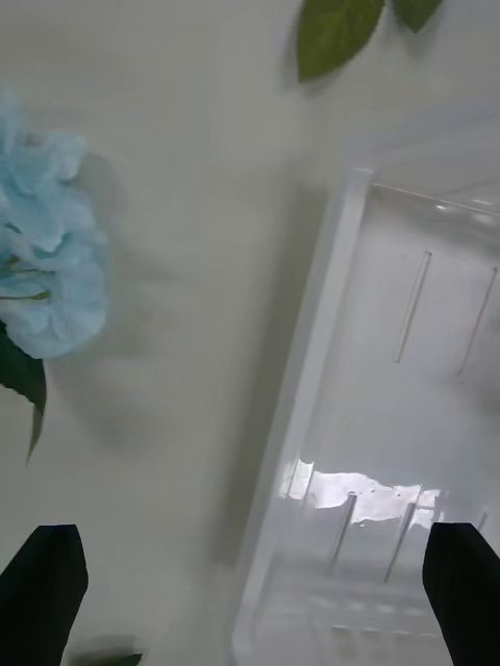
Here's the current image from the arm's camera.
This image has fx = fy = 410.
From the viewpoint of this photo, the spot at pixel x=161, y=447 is 11.1 inches away.
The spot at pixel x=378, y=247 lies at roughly 9.9 inches from the camera.
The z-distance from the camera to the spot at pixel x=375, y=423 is 11.0 inches.
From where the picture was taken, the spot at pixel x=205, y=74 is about 8.9 inches away.
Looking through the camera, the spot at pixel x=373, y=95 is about 9.3 inches away.
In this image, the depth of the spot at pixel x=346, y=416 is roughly 10.9 inches.
